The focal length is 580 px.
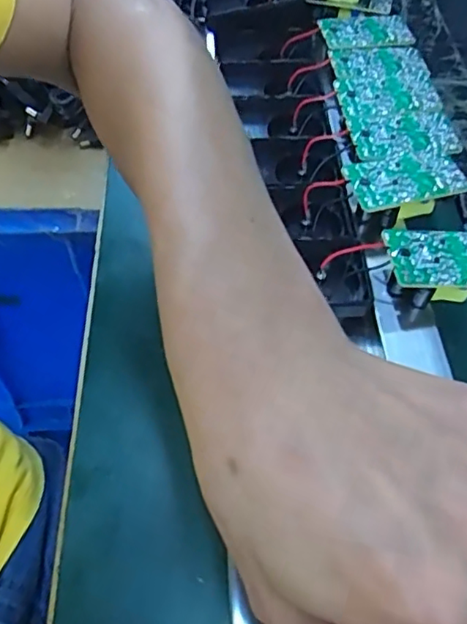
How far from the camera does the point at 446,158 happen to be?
0.33 m

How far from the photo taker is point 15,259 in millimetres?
503

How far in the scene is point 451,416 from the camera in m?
0.17

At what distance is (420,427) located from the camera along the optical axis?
170 mm

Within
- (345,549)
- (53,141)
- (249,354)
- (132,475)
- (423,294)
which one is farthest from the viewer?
(53,141)

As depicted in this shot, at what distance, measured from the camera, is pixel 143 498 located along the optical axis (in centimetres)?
32.2

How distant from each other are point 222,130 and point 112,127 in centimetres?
5.8

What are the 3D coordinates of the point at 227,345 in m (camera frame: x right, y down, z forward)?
(-0.002, 0.010, 0.180)

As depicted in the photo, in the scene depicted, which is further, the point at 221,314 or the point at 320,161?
the point at 320,161

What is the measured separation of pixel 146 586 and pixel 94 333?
0.512 ft

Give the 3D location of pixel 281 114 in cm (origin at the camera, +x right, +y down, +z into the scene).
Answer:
(3.4, -13.7, 39.9)

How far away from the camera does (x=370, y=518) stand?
0.15 meters

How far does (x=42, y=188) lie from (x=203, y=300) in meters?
0.34

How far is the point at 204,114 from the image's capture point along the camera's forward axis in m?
0.25

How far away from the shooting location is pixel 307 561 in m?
0.16

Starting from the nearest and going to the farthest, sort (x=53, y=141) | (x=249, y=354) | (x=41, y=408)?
(x=249, y=354), (x=53, y=141), (x=41, y=408)

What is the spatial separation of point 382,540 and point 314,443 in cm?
3.0

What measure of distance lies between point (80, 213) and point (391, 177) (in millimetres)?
250

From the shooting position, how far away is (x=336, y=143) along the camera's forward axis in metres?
0.35

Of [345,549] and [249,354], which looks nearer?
[345,549]

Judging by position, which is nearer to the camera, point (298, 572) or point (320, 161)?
point (298, 572)

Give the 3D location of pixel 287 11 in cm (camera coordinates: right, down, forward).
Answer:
(4.1, -22.6, 42.8)
